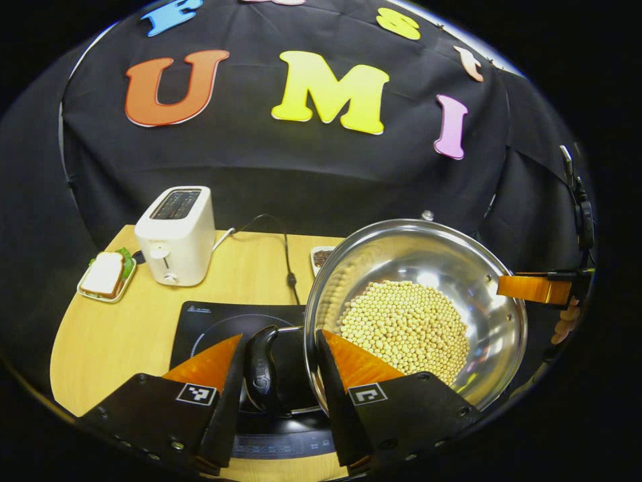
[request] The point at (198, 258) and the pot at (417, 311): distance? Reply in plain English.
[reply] The Euclidean distance from the point at (198, 258) to the pot at (417, 311) measures 380 mm.
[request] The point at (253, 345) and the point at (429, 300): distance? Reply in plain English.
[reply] The Euclidean distance from the point at (253, 345) to the point at (429, 300) measures 210 mm.
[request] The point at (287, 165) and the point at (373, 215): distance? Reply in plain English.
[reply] The Euclidean distance from the point at (287, 165) to the point at (373, 215) measures 384 mm.
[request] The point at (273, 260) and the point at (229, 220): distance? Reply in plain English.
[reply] The Euclidean distance from the point at (273, 260) to the point at (229, 220) measures 261 mm.
